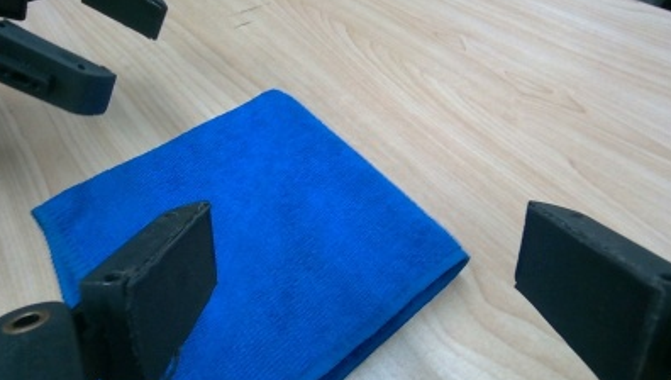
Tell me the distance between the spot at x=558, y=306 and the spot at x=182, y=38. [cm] Approximately 32.4 cm
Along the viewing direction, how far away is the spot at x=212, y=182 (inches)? Approximately 7.1 in
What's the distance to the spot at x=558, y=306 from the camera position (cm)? Approximately 8.2 cm
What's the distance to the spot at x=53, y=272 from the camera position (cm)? Approximately 17.5 cm
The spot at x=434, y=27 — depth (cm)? Approximately 31.4 cm
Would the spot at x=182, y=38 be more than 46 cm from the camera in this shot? No
